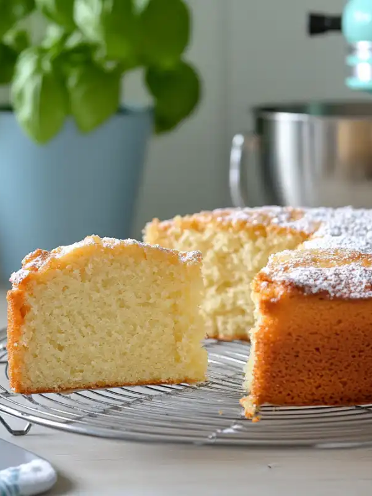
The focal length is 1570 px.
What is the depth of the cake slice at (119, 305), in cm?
91.8
